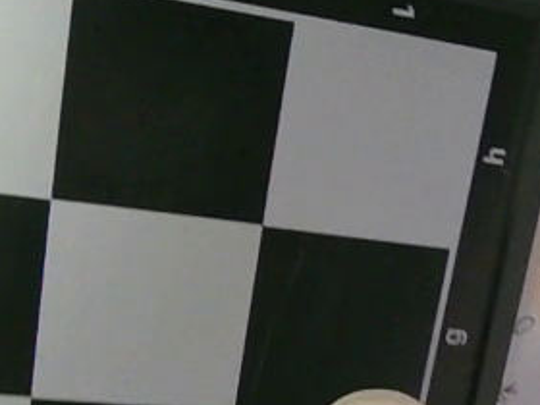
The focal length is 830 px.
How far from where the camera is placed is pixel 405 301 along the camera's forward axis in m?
0.137

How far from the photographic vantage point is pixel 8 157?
12.5 cm

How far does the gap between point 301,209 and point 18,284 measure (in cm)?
4.4

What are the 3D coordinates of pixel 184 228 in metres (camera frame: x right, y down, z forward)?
(-0.013, 0.004, 0.130)

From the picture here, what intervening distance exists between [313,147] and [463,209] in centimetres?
2.7

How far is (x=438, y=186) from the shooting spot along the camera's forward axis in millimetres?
133

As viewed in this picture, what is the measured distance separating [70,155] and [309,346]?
4.8cm

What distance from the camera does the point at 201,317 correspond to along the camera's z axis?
0.437 ft

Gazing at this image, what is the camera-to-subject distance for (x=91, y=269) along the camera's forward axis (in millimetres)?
130

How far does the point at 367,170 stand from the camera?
0.132 m

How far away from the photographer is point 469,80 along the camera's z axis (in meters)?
0.130

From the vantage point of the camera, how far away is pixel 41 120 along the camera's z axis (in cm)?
12.5

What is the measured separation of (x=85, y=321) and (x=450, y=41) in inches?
2.81

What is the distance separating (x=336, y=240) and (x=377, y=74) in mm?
27

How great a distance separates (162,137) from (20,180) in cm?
2.1

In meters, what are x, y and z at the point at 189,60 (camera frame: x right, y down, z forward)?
(-0.011, -0.021, 0.125)

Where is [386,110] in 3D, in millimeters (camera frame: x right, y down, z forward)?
(19, -14, 130)

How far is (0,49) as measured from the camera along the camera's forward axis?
0.122 meters
